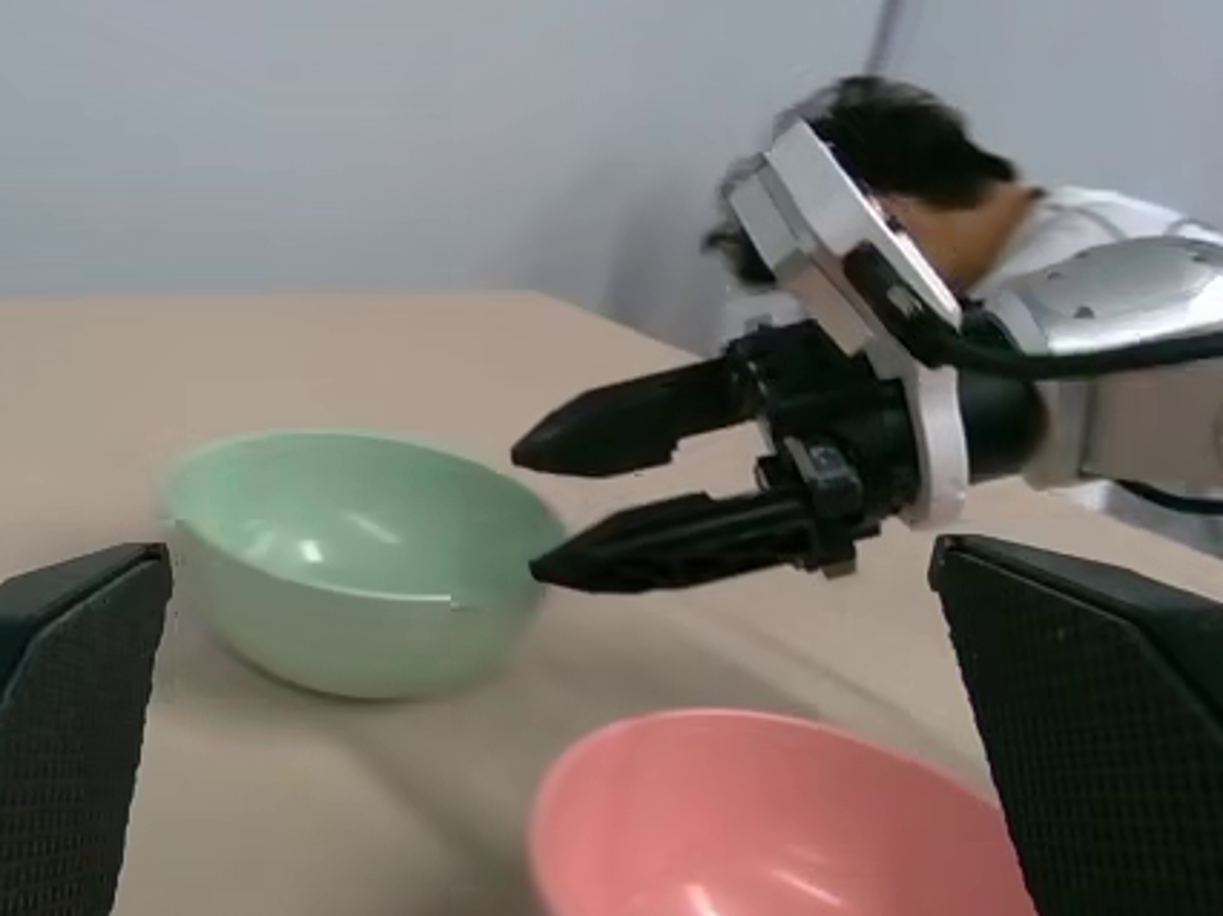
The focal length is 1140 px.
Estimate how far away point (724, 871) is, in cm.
30.0
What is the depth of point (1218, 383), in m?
0.287
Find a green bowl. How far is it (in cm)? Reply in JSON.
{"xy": [351, 561], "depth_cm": 43.9}
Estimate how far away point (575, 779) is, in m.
0.262
